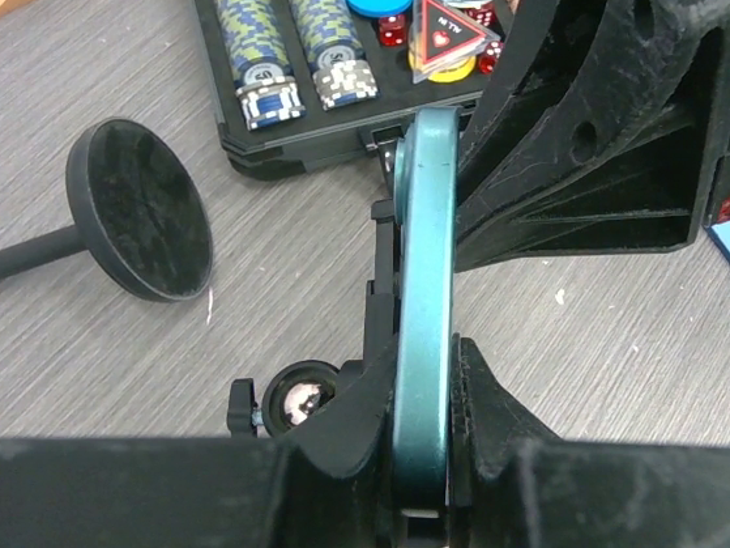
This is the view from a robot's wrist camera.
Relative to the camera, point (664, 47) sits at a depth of eight centimetres.
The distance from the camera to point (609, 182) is fourteen centimetres.
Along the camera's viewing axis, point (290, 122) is thirty-eight centimetres out.
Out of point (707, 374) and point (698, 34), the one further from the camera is point (707, 374).
